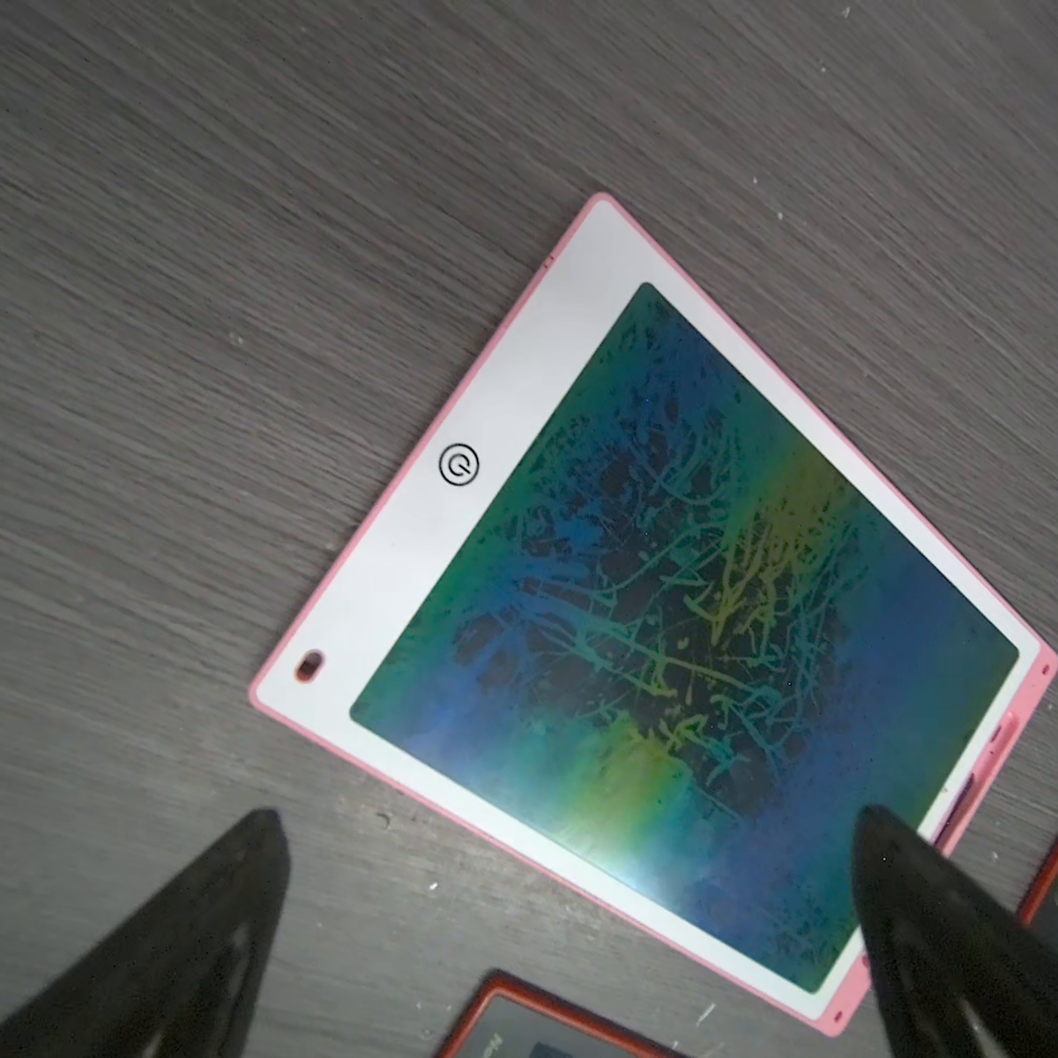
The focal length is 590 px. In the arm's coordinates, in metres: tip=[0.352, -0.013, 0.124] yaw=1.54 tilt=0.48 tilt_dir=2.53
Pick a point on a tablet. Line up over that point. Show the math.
Tablet: at (644, 633)
Spot straight below the gripper: (460, 652)
Gap right in the picture ≈ 0.066 m
Gap up in the picture ≈ 0.002 m
Picture right, in the arm's axes = (cos(yaw), sin(yaw)) = (cos(1.54), sin(1.54)) = (0.031, 1.000)
Picture up, in the arm's axes = (-sin(yaw), cos(yaw)) = (-1.000, 0.031)
Move = gap right × picture right + gap up × picture up = 0.066 × (0.031, 1.000) + 0.002 × (-1.000, 0.031) = (0.000, 0.066) m
New position = tip + move = (0.352, -0.013) + (0.000, 0.066) = (0.352, 0.053) m
Distance to move = √(0.000² + 0.066²) = 0.066 m
Lined up already (within 0.02 m)? 0.066 ≥ 0.02, so no
